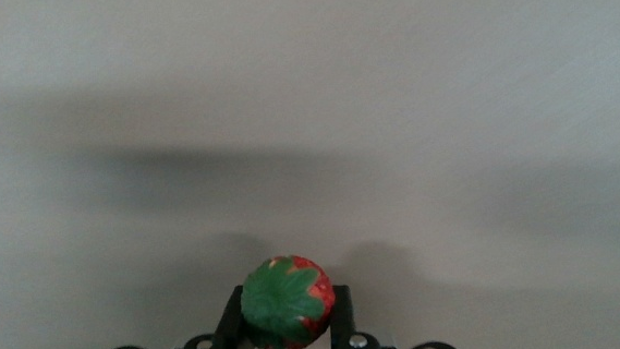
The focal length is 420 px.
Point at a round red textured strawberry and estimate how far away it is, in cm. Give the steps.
Pixel: (289, 293)
Edge pixels: (274, 258), (301, 348)
Span in the image = sqrt((301 - 274)^2 + (348 - 258)^2) = 94 px
Real span ≈ 3.0 cm
Depth = focal length * real span / span in the image = 420 * 3.0 / 94 = 13.4 cm
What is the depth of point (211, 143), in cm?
20.8
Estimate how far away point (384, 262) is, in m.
0.196
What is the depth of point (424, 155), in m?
0.190
